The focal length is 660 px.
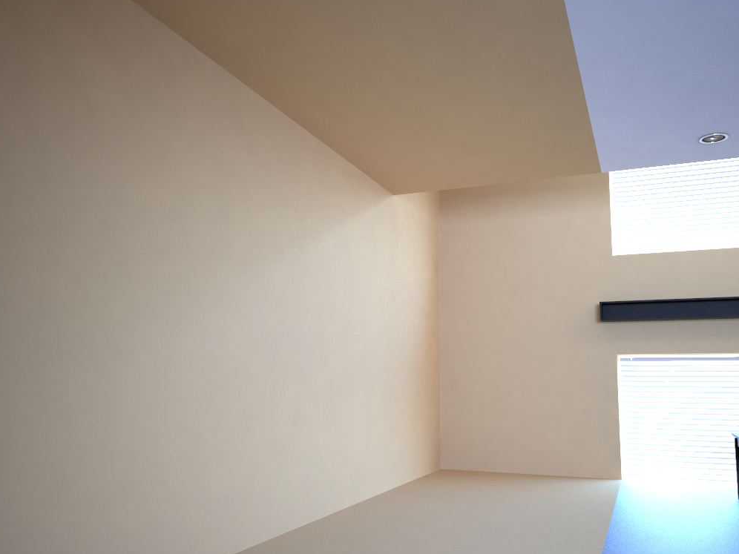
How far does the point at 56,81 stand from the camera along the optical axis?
9.85 feet

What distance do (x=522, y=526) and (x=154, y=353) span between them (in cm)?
301

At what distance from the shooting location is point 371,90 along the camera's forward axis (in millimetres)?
4521

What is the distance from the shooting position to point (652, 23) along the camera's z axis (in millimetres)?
3655

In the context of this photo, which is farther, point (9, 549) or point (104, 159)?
point (104, 159)

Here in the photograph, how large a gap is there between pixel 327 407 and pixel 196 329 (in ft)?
5.90

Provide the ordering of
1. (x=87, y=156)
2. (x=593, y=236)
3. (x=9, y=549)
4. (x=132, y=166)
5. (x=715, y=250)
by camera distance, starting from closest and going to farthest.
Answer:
(x=9, y=549) → (x=87, y=156) → (x=132, y=166) → (x=715, y=250) → (x=593, y=236)

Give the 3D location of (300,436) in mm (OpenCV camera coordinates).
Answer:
(-511, 1189, 4870)

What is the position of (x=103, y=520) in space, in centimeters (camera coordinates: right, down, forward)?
(-126, 115, 308)

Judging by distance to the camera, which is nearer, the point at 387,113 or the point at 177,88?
the point at 177,88

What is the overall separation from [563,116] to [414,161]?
1464mm

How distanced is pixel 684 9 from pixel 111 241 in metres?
3.20

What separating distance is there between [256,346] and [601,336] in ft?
15.4

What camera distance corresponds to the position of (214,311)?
3979 mm

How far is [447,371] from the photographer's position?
8202 mm

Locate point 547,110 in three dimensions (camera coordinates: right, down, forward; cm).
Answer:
(130, -121, 482)

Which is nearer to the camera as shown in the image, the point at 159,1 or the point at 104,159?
the point at 104,159

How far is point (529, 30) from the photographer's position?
3.73 m

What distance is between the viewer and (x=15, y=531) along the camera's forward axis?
266 centimetres

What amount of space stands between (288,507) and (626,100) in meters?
3.74

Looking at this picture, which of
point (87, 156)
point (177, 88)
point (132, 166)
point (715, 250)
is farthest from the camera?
point (715, 250)

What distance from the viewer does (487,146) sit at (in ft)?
18.2

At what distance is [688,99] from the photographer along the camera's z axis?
4604 mm
